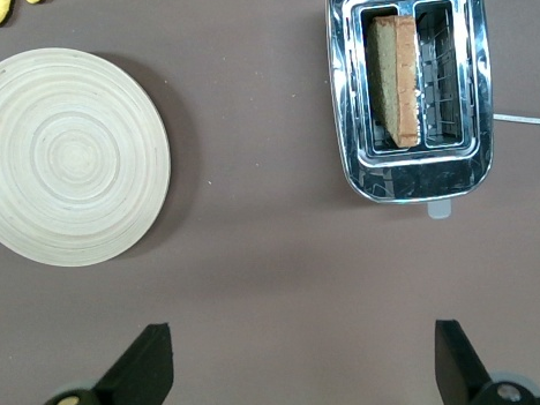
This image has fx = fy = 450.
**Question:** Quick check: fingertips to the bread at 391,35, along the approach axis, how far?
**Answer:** Roughly 244 mm.

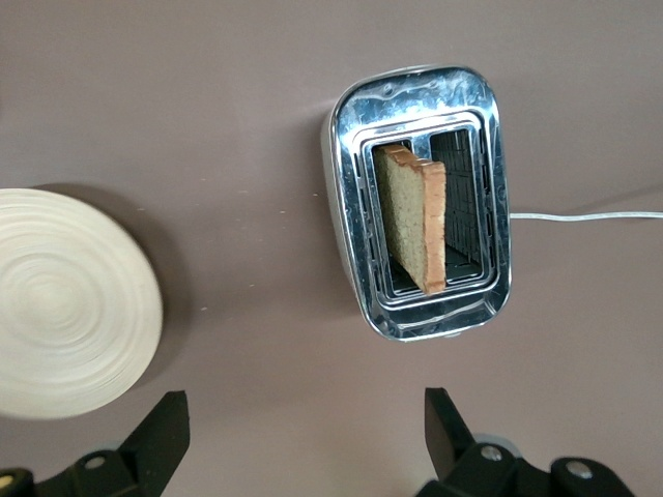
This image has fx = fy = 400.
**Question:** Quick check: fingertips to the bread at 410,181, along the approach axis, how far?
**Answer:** Roughly 171 mm.

